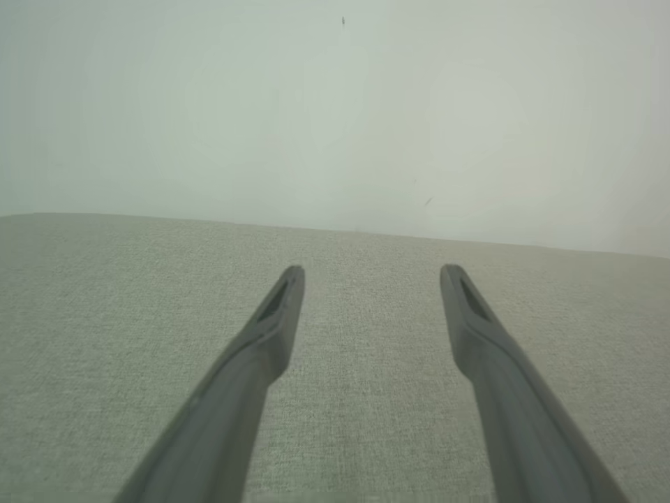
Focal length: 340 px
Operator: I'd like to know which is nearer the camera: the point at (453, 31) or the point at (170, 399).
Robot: point at (170, 399)
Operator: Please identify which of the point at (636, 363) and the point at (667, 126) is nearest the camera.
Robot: point at (636, 363)
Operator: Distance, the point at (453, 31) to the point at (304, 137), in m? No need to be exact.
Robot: 0.27
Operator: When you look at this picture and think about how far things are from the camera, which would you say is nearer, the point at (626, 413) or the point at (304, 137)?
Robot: point at (626, 413)
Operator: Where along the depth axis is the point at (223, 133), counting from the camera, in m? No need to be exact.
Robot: 0.53
